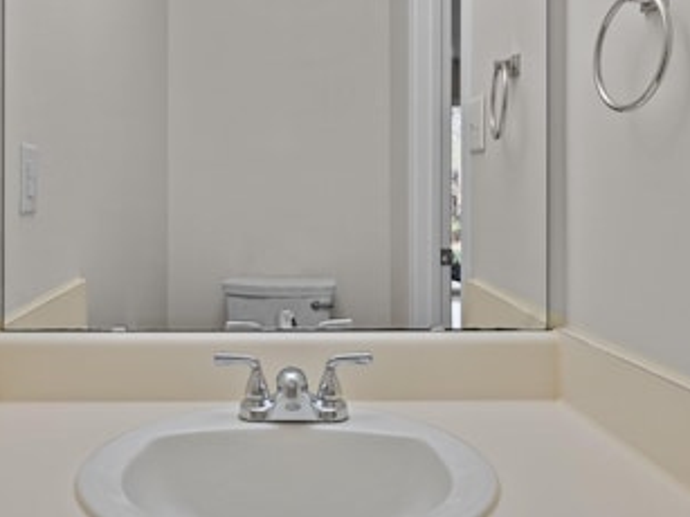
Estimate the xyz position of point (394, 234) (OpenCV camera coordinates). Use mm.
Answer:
(73, -36, 1476)

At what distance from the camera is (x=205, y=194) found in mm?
1445

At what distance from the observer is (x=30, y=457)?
43.4 inches

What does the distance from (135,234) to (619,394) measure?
71 centimetres

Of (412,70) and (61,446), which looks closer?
(61,446)

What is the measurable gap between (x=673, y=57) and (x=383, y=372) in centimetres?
59

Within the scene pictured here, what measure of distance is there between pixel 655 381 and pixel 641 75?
35 cm

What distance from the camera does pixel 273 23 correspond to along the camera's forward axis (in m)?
1.43

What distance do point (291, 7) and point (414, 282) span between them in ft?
1.47

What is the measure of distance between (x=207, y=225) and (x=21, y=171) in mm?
281

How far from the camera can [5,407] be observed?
4.36 ft

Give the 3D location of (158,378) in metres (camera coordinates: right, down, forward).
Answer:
(-0.26, 0.17, 1.37)

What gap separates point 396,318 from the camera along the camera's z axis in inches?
56.8

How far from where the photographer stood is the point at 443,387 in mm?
1398

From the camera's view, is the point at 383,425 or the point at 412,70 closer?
the point at 383,425

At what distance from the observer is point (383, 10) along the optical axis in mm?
1444

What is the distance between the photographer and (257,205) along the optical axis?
1444 mm

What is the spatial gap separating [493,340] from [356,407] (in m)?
0.22

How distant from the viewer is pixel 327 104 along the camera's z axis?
1.45 metres

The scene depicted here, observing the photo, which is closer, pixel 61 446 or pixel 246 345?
pixel 61 446

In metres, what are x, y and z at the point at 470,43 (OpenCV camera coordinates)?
(0.19, -0.33, 1.49)
